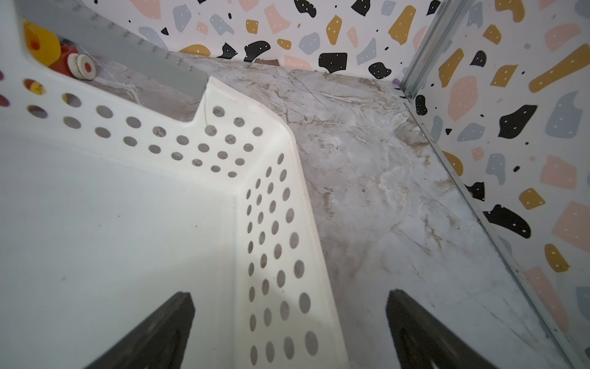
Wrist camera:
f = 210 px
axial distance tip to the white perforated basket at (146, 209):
6.9cm.
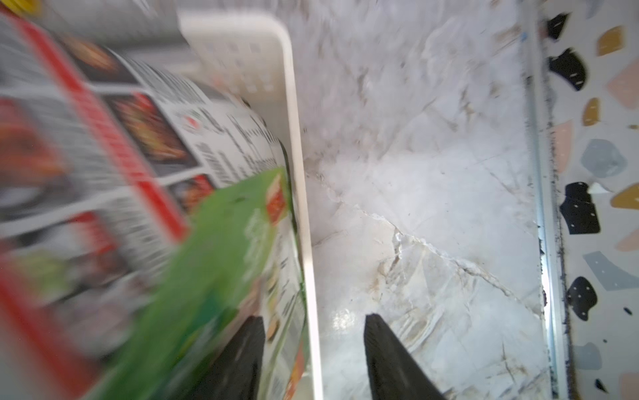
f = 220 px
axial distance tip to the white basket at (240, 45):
10.8cm.
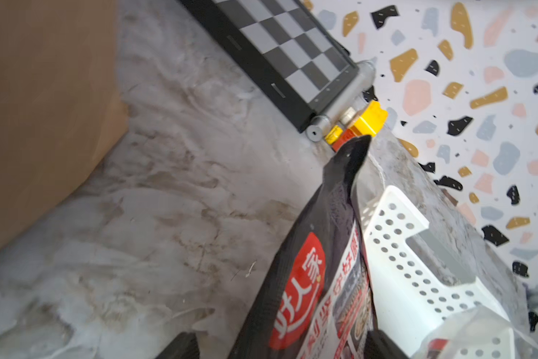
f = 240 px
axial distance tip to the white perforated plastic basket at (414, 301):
17.5cm.
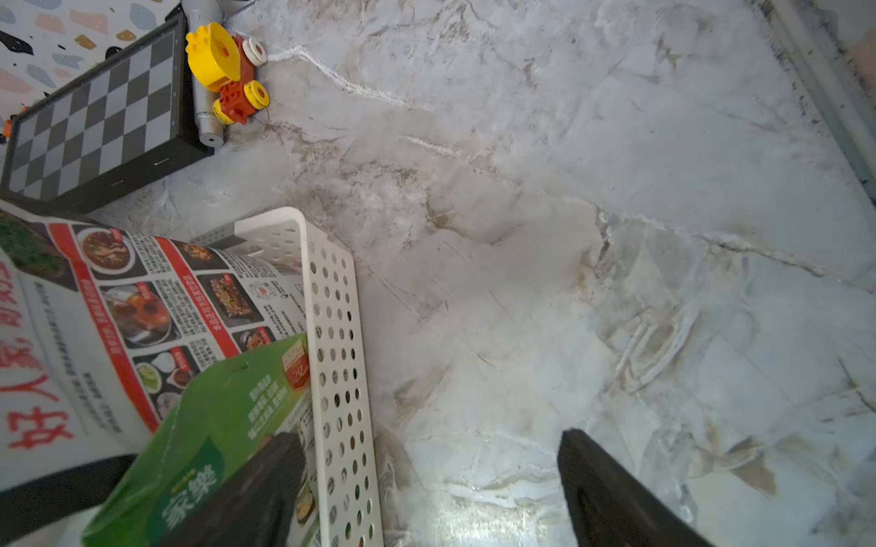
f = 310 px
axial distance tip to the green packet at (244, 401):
3.8cm.
